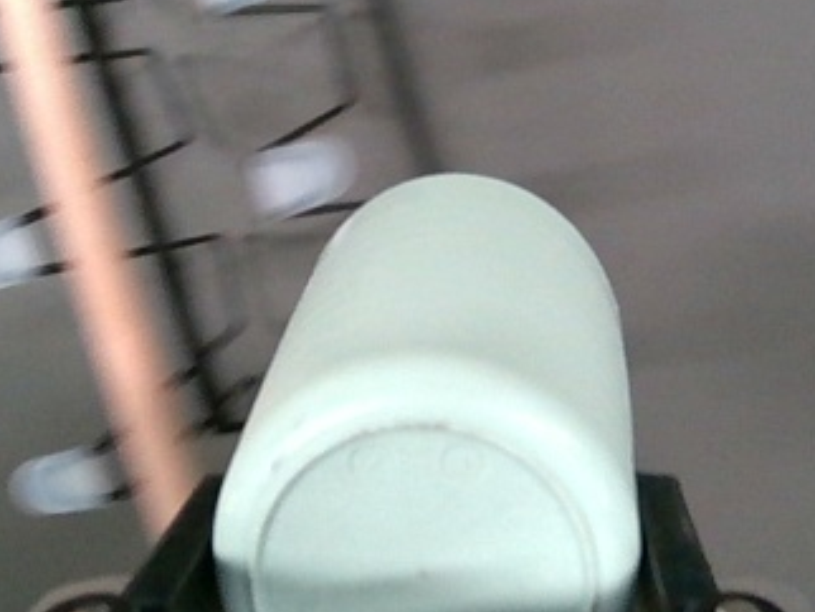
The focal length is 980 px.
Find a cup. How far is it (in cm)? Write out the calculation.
Pixel: (426, 464)
Edges: (260, 394), (639, 551)
Size in the image = √((639 − 260)² + (551 − 394)²) = 410 px
Physical size ≈ 5.4 cm
Depth = focal length × physical size / size in the image = 980 × 5.4 / 410 = 12.9 cm
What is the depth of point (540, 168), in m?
0.433
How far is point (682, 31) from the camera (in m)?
0.420
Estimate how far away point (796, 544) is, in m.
0.453
